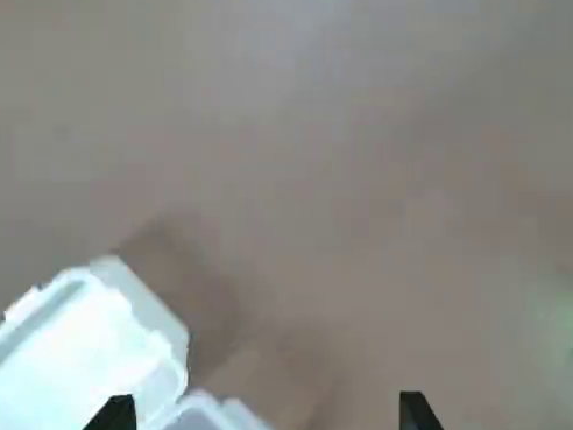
Is the gripper going to be short of the box @ <44, 369> even after moving 30 inches in the direction it points? True or false? Answer: False.
How big is the sideways gap from the hand to the box @ <44, 369>, and which way? Give it in inches. No need to be exact. Don't use digits. Answer: Left: ten inches.
